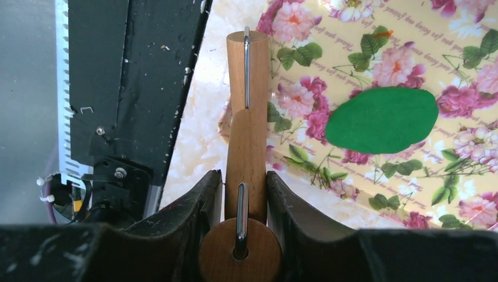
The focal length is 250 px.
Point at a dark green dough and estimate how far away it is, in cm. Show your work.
Position in the image: (383, 121)
Edges: (329, 120), (436, 120)
Size in pixels = 436 - 329 = 107 px
Physical size ≈ 8.9 cm
Depth = focal length × physical size / size in pixels = 250 × 8.9 / 107 = 20.8 cm
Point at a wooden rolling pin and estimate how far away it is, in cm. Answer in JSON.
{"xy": [239, 249], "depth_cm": 8.5}
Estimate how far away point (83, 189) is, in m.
0.332
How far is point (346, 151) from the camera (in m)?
0.251
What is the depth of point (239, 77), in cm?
17.8
